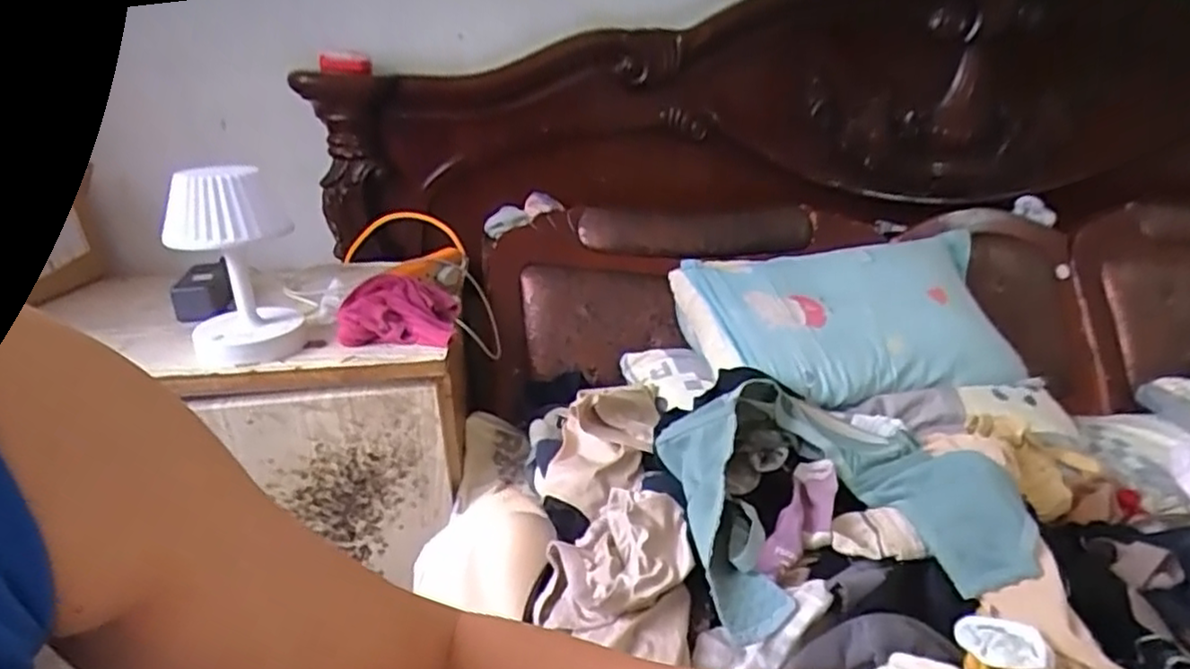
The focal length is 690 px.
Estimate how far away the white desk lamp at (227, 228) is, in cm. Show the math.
Endpoints: (218, 165), (243, 365)
Physical span ≈ 23.9 cm
Span in pixels = sqrt((243 - 218)^2 + (365 - 165)^2) = 202 px
Distance from the camera = focal length * physical span / span in pixels = 690 * 23.9 / 202 = 81.6 cm
